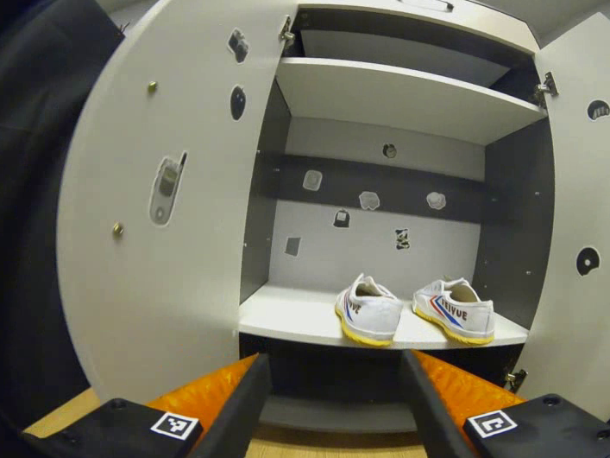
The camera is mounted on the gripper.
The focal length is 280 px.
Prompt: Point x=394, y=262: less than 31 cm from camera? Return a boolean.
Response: false

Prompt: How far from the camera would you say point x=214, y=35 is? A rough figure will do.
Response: Close to 18 cm.

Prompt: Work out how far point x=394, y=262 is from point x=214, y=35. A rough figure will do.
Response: Looks like 59 cm.

